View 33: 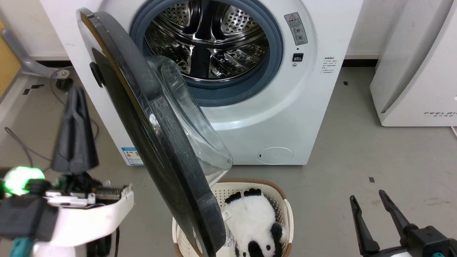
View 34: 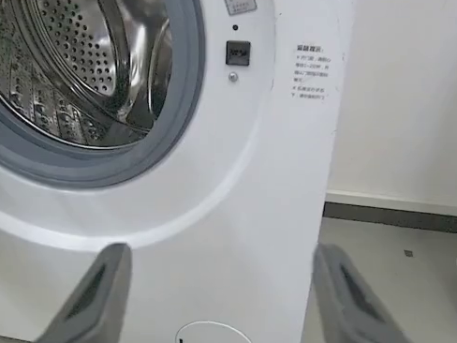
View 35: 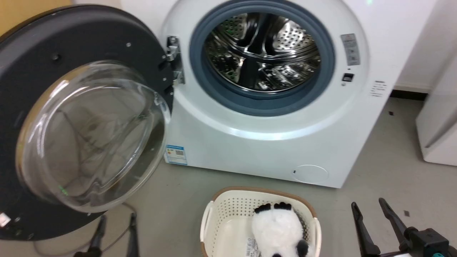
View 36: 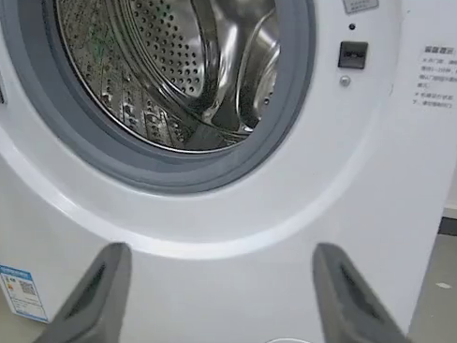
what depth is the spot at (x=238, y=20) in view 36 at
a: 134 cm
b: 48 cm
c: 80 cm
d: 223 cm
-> c: 80 cm
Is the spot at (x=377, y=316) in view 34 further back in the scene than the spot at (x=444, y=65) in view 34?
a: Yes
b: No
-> b: No
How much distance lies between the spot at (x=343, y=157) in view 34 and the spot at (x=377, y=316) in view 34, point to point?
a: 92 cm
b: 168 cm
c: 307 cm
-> a: 92 cm
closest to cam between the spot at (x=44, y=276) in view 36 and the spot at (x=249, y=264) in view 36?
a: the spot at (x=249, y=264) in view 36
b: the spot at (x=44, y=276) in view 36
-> a: the spot at (x=249, y=264) in view 36
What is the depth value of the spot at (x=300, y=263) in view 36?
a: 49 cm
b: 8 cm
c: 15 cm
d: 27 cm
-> a: 49 cm
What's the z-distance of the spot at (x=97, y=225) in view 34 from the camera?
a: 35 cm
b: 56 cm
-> b: 56 cm
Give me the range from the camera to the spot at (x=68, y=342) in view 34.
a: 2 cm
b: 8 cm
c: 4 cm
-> b: 8 cm
